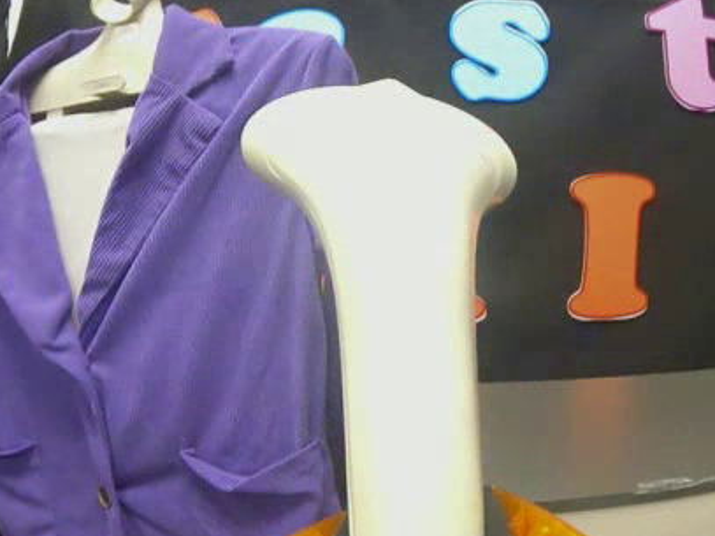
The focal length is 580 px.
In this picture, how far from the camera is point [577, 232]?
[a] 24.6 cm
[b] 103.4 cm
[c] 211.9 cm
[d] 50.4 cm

b

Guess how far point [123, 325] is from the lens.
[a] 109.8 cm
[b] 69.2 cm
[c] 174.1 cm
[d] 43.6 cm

d

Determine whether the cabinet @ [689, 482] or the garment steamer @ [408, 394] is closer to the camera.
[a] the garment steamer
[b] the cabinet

a

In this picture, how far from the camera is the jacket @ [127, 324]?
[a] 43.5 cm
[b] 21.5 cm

a

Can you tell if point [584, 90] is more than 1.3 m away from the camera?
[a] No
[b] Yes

a

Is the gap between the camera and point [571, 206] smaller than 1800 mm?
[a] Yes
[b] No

a

